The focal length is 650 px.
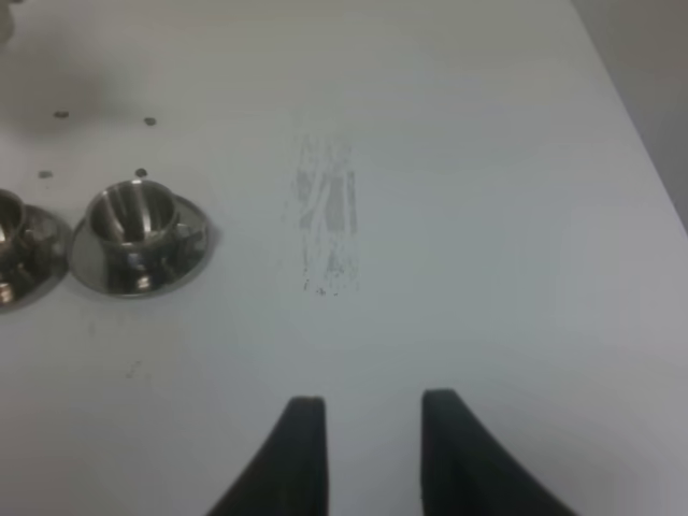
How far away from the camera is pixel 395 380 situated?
15.59 inches

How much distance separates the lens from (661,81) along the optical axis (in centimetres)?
54.3

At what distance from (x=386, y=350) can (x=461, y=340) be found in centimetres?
4.9

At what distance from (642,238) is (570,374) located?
0.14m

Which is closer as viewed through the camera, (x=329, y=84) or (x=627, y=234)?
(x=627, y=234)

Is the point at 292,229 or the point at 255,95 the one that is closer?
the point at 292,229

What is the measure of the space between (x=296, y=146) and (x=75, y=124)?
0.600 feet

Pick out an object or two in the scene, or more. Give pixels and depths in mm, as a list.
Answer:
- cups (133,215): 439 mm

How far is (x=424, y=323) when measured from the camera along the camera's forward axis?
16.65 inches

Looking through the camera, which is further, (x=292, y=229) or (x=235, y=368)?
(x=292, y=229)

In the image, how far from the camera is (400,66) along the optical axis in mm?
601

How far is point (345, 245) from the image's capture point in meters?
0.46

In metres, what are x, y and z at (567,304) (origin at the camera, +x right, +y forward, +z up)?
(0.151, 0.435, -0.028)

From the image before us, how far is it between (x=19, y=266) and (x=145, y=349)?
0.10 m

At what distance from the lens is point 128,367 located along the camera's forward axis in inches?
15.65

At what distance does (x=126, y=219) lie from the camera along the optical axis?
43.7cm

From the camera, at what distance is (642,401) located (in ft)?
0.35

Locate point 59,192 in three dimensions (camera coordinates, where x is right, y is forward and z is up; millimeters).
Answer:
(-211, 489, 52)
